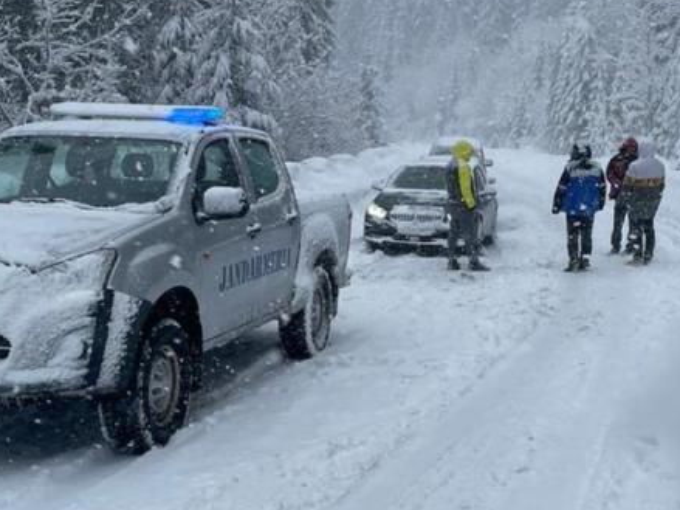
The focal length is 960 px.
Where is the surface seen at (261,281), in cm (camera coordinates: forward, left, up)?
(734, 60, -20)

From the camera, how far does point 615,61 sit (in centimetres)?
7790

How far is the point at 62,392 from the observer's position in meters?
5.11

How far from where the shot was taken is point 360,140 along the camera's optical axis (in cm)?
5667

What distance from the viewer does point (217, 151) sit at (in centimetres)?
715

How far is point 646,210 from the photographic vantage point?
47.3 feet

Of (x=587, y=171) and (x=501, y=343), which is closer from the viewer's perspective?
(x=501, y=343)

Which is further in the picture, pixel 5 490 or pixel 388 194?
pixel 388 194

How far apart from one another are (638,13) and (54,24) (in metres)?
57.5

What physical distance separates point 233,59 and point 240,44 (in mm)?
545

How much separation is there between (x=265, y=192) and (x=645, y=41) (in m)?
66.0

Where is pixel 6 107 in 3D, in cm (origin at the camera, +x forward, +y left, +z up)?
(2248, 777, 344)

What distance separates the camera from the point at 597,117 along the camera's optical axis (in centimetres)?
7360

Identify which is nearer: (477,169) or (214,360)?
(214,360)

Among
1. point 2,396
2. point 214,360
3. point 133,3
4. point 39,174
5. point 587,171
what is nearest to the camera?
point 2,396

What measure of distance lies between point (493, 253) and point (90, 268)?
11.2m

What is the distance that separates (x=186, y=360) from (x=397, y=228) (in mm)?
8992

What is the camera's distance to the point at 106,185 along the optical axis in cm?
641

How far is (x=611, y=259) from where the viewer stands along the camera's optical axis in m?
15.2

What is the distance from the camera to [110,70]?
23.2 m

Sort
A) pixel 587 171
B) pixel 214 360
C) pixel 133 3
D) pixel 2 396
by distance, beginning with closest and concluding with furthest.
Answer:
pixel 2 396, pixel 214 360, pixel 587 171, pixel 133 3

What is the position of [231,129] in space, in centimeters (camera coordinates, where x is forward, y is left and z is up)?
(744, 84, 98)

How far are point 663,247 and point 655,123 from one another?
147 ft
